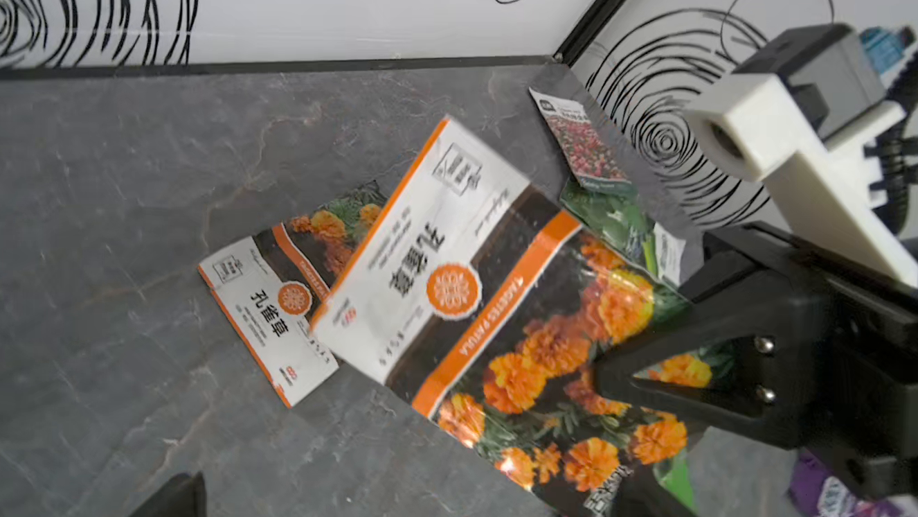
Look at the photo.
Would the tool's pointing direction hit within 2.9cm of the orange-flower packet at [474, 308]? Yes or no?

No

If we only count the gripper's forward direction, how far is the orange-flower packet at [474, 308] from the fingertips?

10.4cm

